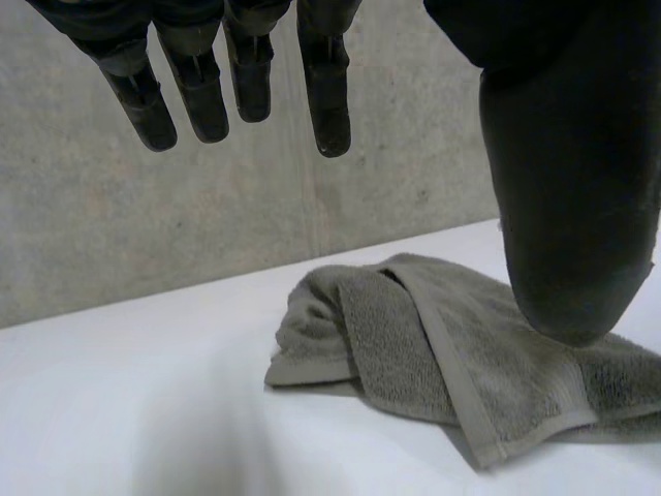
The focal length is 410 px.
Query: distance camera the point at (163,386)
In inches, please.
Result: about 15.5 in
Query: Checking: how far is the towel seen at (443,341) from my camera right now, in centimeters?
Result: about 32.3 cm
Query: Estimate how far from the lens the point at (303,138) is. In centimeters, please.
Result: about 64.3 cm
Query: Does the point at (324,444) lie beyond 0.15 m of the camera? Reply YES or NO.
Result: YES
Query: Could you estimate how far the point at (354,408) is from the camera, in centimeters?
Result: about 33.1 cm
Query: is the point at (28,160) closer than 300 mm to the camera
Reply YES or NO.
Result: NO
